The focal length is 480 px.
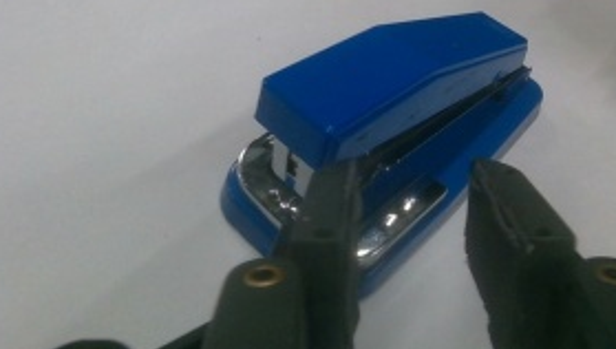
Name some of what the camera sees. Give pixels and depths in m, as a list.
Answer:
- stapler [394, 115]: 0.114 m

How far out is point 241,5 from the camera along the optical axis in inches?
8.88

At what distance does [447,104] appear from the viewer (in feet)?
0.47

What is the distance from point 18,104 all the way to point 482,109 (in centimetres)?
16.1

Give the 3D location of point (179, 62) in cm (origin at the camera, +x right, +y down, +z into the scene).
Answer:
(-5.0, -4.4, 19.6)

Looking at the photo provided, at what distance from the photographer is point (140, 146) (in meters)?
0.17

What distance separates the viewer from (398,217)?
0.448 feet

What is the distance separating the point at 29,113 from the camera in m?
0.17

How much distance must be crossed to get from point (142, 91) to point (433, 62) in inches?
4.35

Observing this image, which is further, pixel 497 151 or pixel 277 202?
pixel 497 151

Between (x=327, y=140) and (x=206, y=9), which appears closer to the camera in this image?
(x=327, y=140)

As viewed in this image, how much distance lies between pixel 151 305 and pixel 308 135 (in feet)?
0.22

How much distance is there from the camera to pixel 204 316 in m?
0.13

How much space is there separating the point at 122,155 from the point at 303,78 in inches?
3.15

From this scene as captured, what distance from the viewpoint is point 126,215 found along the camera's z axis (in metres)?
0.15

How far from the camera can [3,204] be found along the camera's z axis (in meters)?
0.15

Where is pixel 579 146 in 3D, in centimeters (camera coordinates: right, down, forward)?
(11.3, -1.2, 18.7)
